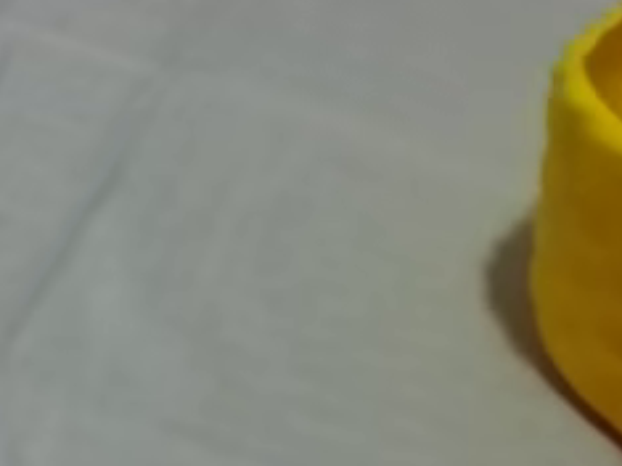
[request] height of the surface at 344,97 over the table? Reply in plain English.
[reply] Its height is 0.0 cm.
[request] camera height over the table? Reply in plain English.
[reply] The camera is at 25.6 cm.
